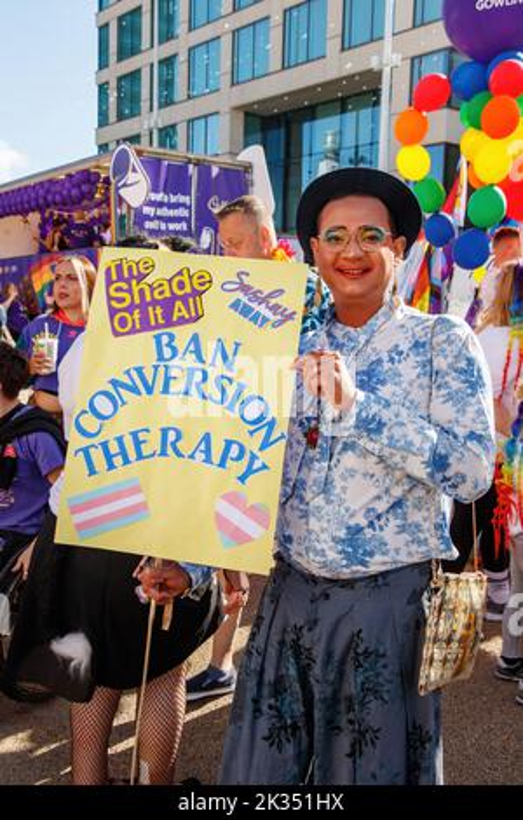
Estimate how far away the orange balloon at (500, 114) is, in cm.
466.8
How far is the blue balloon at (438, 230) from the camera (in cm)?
535.2
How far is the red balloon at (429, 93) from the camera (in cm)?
548.4
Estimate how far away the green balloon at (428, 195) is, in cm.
561.7
